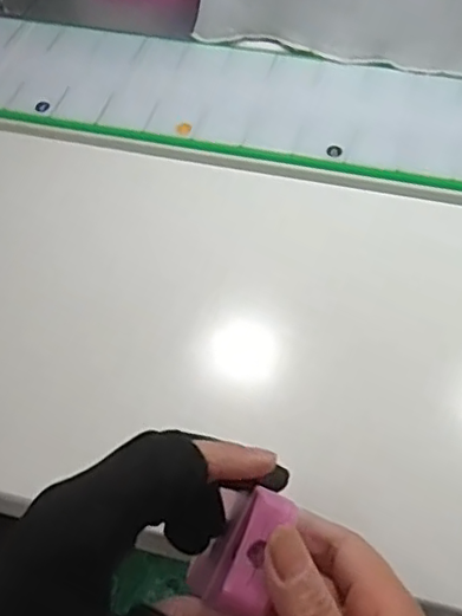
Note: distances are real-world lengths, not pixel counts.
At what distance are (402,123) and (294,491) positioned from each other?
45.6cm

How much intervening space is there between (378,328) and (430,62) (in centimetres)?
32.9

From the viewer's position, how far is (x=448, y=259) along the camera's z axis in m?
0.73

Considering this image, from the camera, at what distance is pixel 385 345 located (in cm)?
77.0

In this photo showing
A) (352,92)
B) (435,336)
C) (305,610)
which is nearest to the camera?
(305,610)

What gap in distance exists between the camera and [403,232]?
2.435 feet

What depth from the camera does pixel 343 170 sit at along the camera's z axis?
1.575 ft

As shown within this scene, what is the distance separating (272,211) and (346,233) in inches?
3.45

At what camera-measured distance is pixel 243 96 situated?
0.52 metres

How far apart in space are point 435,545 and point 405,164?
44.6 centimetres

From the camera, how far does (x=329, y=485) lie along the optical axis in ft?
2.59

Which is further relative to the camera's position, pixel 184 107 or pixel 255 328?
pixel 255 328

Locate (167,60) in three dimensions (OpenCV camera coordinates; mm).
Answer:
(-53, -205, 554)

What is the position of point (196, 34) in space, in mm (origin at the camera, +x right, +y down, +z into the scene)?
(-30, -236, 573)

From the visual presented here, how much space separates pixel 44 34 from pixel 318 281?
385 millimetres

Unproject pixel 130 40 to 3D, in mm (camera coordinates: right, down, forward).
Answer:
(-87, -230, 573)

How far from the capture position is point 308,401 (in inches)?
31.28

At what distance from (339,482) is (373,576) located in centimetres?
51.7

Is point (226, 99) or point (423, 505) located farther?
point (423, 505)

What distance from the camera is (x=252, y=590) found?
262 mm

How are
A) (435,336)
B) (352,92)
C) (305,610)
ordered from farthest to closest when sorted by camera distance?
(435,336)
(352,92)
(305,610)

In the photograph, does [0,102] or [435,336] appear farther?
[435,336]

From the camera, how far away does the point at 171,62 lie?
0.55 meters
